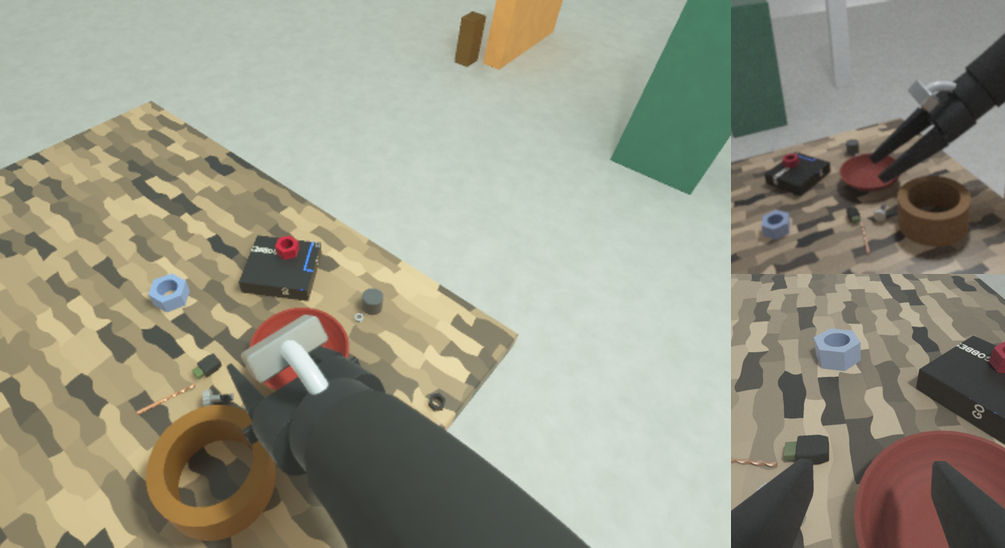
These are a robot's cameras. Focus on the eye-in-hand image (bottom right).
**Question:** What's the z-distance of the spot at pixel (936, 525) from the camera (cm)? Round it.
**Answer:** ~16 cm

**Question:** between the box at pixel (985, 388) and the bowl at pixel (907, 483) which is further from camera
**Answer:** The box

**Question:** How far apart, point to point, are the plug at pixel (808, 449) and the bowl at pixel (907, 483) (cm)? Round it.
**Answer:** ~7 cm

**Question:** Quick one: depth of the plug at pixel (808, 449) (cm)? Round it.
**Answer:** ~18 cm

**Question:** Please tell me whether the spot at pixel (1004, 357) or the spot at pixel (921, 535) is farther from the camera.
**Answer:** The spot at pixel (1004, 357)

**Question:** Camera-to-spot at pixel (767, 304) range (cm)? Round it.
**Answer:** ~36 cm

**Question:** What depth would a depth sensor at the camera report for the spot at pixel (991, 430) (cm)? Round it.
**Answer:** ~21 cm

